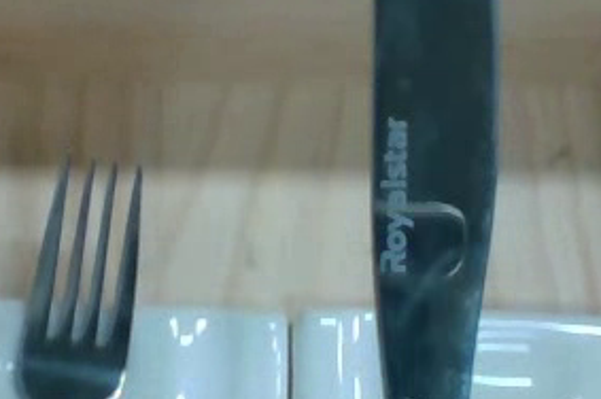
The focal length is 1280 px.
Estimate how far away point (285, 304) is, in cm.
35.6
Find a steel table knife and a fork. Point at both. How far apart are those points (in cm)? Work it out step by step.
Steel table knife: at (434, 128), depth ~ 17.0 cm
Fork: at (66, 383), depth ~ 33.1 cm
Difference across the image ~ 8.2 cm
Depth difference = 33.1 - 17.0 = 16.1 cm
Straight-line distance = sqrt(difference across the image**2 + depth difference**2) = sqrt(8.2**2 + 16.1**2) = 18.1 cm
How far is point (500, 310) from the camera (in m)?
0.351
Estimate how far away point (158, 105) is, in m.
0.370
